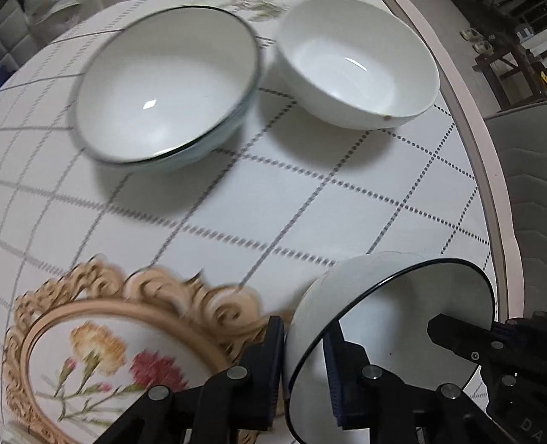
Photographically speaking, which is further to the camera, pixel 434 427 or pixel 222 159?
pixel 222 159

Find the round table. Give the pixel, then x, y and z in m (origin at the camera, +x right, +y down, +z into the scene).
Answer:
(342, 204), at (0.048, -0.013, 0.177)

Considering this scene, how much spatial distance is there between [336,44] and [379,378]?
0.247 metres

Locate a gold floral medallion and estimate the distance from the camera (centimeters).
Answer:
(101,348), 15.1 centimeters

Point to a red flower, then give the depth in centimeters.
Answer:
(158, 371), 15.4 centimeters

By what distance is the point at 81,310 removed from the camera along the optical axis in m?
0.152

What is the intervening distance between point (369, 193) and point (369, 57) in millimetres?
132

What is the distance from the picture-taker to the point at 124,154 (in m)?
0.166

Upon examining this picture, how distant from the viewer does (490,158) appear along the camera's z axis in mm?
198

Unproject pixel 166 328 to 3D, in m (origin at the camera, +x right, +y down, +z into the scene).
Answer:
(-0.076, 0.070, 0.158)

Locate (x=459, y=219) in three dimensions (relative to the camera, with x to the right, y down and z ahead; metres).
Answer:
(0.163, -0.008, 0.188)

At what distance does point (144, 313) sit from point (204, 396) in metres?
0.119

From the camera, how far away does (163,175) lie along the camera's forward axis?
0.548 ft

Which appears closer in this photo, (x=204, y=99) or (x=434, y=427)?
(x=434, y=427)

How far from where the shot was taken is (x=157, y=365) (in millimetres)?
155

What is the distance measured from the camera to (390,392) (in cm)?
5.7

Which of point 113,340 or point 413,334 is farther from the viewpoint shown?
point 113,340

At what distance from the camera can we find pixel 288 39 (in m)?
0.175

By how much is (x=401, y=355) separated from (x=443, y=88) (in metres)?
0.254

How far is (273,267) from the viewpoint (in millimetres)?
169
